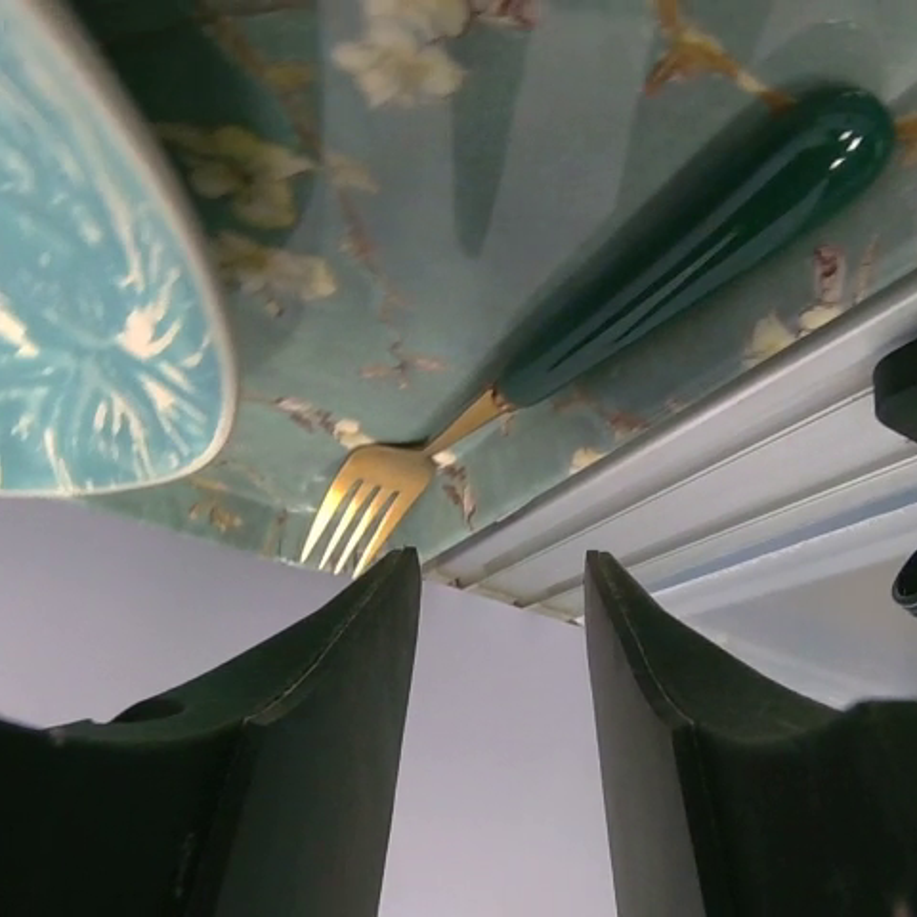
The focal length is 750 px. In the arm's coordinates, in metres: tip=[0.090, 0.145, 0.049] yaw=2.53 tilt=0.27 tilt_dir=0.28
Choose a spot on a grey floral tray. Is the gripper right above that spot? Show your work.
Grey floral tray: pixel (402, 167)
Spot straight below the gripper: (526, 414)
Gap right in the picture ≈ -0.019 m
Gap up in the picture ≈ 0.064 m
Picture right, in the arm's axes = (cos(yaw), sin(yaw)) = (cos(2.53), sin(2.53)) = (-0.819, 0.574)
Picture up, in the arm's axes = (-sin(yaw), cos(yaw)) = (-0.574, -0.819)
Move = gap right × picture right + gap up × picture up = -0.019 × (-0.819, 0.574) + 0.064 × (-0.574, -0.819) = (-0.021, -0.063) m
New position = tip + move = (0.090, 0.145) + (-0.021, -0.063) = (0.069, 0.082) m
Length of the move = √((-0.021)² + (-0.063)²) = 0.066 m
Lined up (within 0.02 m)? 0.066 ≥ 0.02, so no
